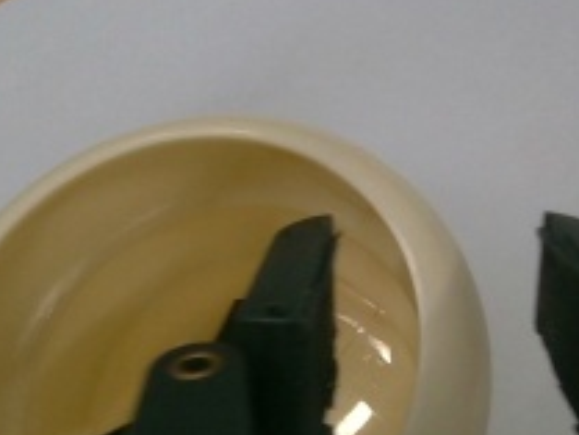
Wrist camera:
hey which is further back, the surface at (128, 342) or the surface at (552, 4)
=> surface at (552, 4)
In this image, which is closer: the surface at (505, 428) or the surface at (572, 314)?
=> surface at (572, 314)
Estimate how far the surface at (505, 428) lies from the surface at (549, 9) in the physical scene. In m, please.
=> 0.185
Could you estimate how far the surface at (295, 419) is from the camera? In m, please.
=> 0.074
